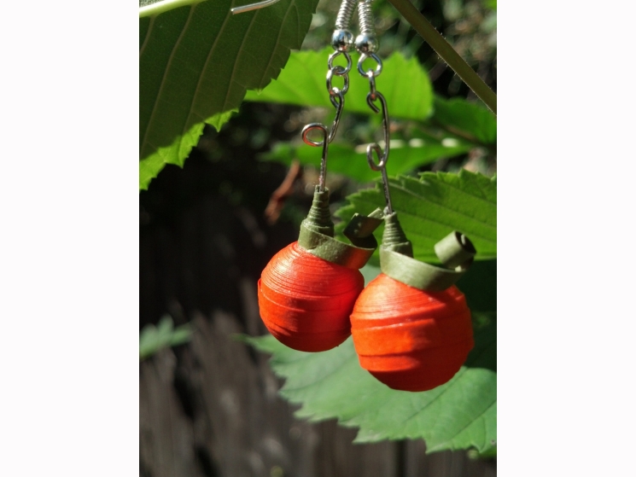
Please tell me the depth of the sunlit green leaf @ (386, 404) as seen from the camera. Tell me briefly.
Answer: It's 6.8 inches away.
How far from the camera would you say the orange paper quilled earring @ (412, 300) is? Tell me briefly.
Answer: The orange paper quilled earring @ (412, 300) sits about 4.4 inches away.
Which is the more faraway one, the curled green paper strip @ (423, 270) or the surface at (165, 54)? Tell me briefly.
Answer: The surface at (165, 54), by depth.
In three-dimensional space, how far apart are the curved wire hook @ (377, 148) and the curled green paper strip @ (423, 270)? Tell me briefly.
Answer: They're about 0.9 inches apart.
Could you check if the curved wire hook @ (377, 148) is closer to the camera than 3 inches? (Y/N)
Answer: N
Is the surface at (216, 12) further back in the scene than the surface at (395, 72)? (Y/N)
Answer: N
